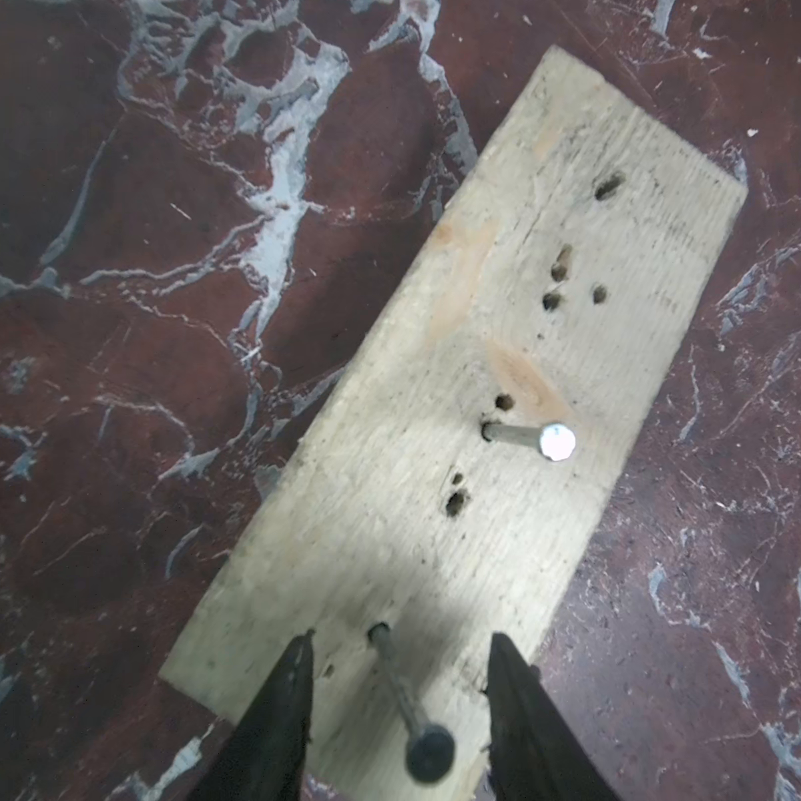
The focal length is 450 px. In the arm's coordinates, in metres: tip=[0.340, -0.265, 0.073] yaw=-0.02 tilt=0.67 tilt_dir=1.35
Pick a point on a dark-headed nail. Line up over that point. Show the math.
Dark-headed nail: at (429, 753)
Going straight down, the gripper lands at: (399, 652)
Offset right in the picture ≈ 0.000 m
Offset up in the picture ≈ -0.004 m
Picture right, in the arm's axes = (cos(yaw), sin(yaw)) = (cos(-0.02), sin(-0.02)) = (1.000, -0.020)
Picture up, in the arm's axes = (-sin(yaw), cos(yaw)) = (0.020, 1.000)
Move = offset right · picture right + offset up · picture up = 0.000 · (1.000, -0.020) + (-0.004) · (0.020, 1.000) = (0.000, -0.004) m
Goal = tip + move = (0.340, -0.265) + (0.000, -0.004) = (0.340, -0.269) m
Distance to move = √(0.000² + (-0.004)²) = 0.004 m
Lined up before the move (within 0.02 m)? 0.004 < 0.02, so yes
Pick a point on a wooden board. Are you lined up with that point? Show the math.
Wooden board: at (384, 484)
Going straight down, the gripper lands at: (399, 652)
Offset right in the picture ≈ -0.001 m
Offset up in the picture ≈ 0.033 m
Picture right, in the arm's axes = (cos(yaw), sin(yaw)) = (cos(-0.02), sin(-0.02)) = (1.000, -0.020)
Picture up, in the arm's axes = (-sin(yaw), cos(yaw)) = (0.020, 1.000)
Move = offset right · picture right + offset up · picture up = -0.001 · (1.000, -0.020) + 0.033 · (0.020, 1.000) = (0.000, 0.033) m
Goal = tip + move = (0.340, -0.265) + (0.000, 0.033) = (0.340, -0.232) m
Distance to move = √(0.000² + 0.033²) = 0.033 m
Lined up (within 0.02 m)? 0.033 ≥ 0.02, so no
